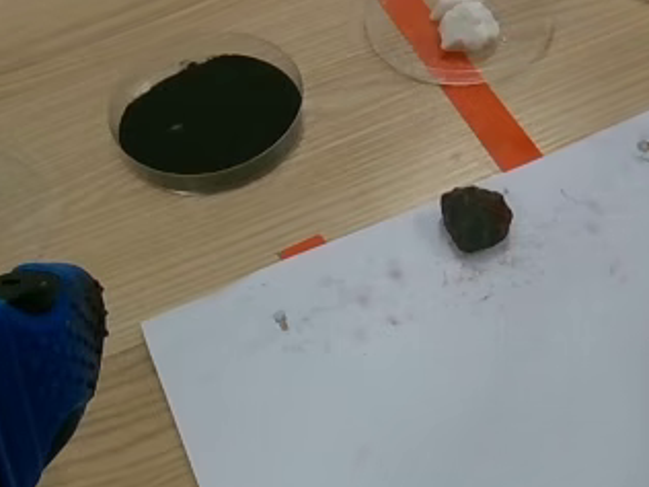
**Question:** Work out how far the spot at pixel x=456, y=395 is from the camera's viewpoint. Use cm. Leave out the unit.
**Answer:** 29.3

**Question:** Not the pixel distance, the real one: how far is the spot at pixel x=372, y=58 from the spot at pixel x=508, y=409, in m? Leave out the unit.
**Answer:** 0.192

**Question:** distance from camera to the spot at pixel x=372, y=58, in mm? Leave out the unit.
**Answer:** 400

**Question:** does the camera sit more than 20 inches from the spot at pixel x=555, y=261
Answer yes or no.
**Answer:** No

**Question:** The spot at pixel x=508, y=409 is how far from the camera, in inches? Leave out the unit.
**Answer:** 11.3

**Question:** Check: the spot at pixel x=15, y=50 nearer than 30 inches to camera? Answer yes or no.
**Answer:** Yes

